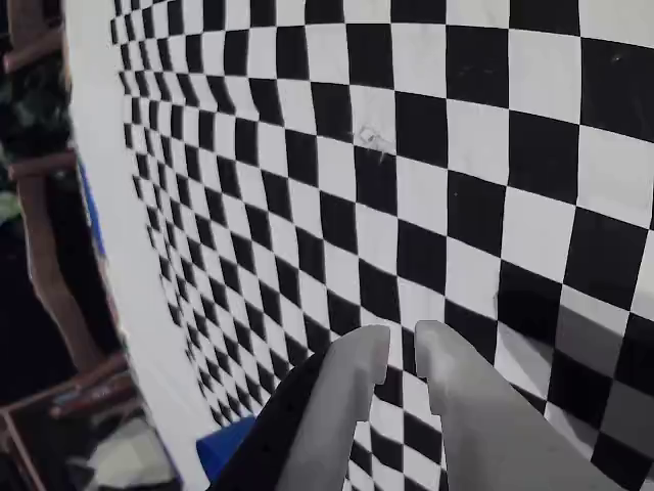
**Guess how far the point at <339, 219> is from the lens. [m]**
It's about 0.20 meters away.

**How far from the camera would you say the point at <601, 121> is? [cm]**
11 centimeters or so.

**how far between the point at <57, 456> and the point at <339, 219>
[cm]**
About 133 centimeters apart.

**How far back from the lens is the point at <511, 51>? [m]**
About 0.12 meters from the camera.

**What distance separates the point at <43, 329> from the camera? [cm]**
Looks like 102 centimeters.

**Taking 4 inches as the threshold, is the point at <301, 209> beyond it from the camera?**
yes

